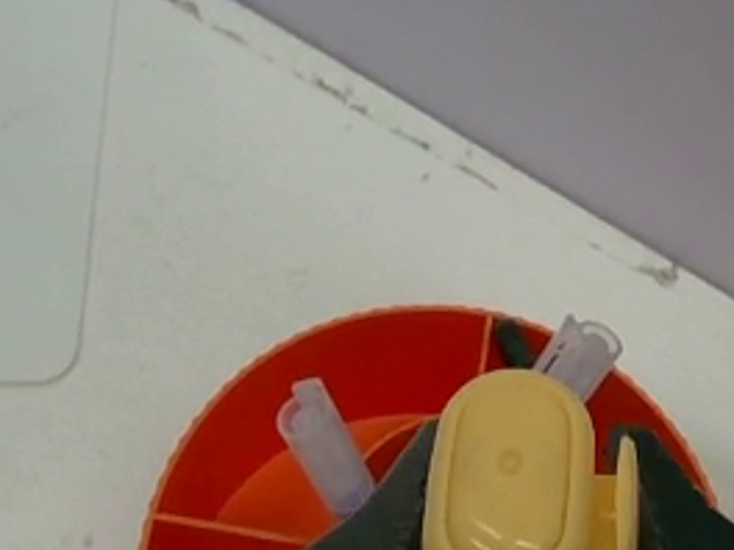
> Between pixel (154, 18) and pixel (568, 423), which is at greater depth?
pixel (154, 18)
> Which is farther away in this picture, pixel (371, 90) or pixel (613, 65)?
pixel (371, 90)
> how far apart pixel (613, 65) and pixel (154, 18)
Round it. Say it as you would aloud.
twenty centimetres
> Work out how far pixel (168, 284) is from the camera's viewpoint. Round it. Say it as you would aloud.
forty-one centimetres
> distance from camera to pixel (365, 45)? Round it. Say it as you would aloud.
forty-six centimetres
